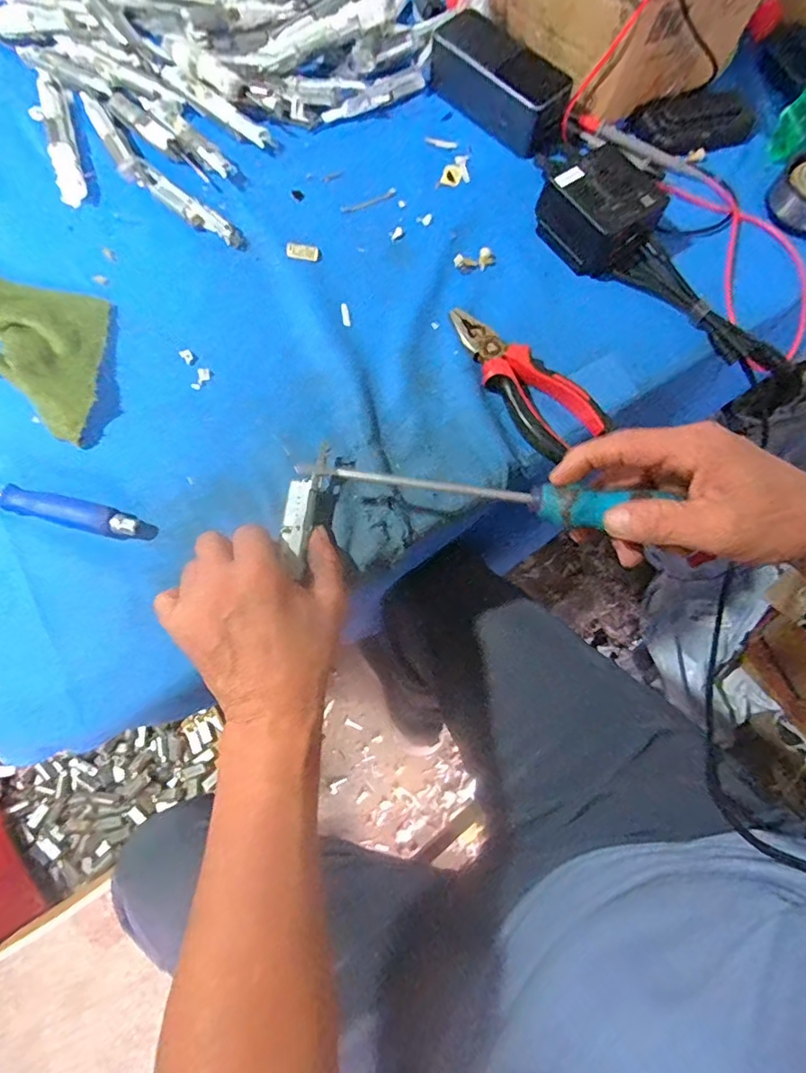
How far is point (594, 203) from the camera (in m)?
0.43
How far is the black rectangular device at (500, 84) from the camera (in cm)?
50.4
